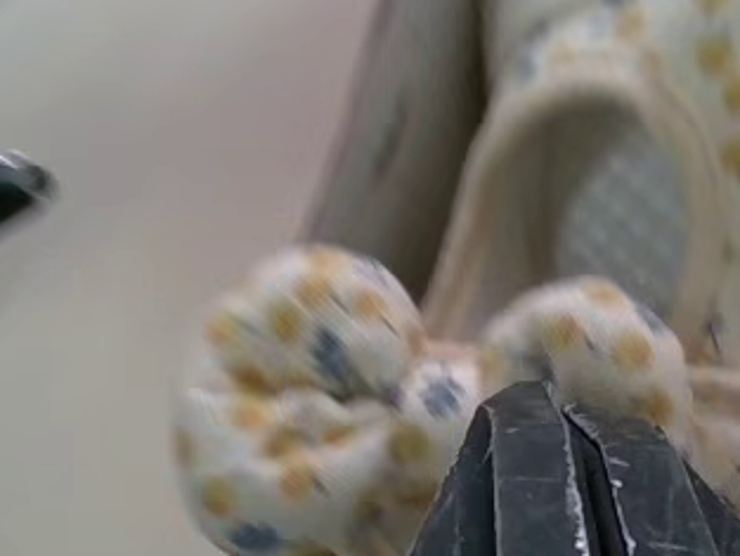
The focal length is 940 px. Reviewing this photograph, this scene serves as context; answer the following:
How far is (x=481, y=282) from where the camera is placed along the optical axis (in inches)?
4.99

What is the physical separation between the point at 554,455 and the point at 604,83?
65mm

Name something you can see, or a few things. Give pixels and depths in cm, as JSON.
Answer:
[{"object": "fabric bow", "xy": [431, 391], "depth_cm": 10.3}]

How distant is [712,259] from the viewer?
0.380 feet

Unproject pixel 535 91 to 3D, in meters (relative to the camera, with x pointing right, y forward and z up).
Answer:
(0.022, 0.124, 0.024)

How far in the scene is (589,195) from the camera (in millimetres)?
123

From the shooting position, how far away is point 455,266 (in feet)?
0.419

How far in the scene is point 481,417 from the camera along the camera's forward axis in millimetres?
90

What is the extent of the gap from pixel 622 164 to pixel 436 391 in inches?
1.63

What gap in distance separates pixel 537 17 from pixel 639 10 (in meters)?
0.017

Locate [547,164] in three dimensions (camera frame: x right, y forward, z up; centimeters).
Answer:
(2.4, 12.5, 1.5)

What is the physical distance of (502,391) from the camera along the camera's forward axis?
9.7 cm

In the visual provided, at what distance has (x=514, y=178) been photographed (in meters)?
0.126

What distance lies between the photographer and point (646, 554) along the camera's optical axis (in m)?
0.062
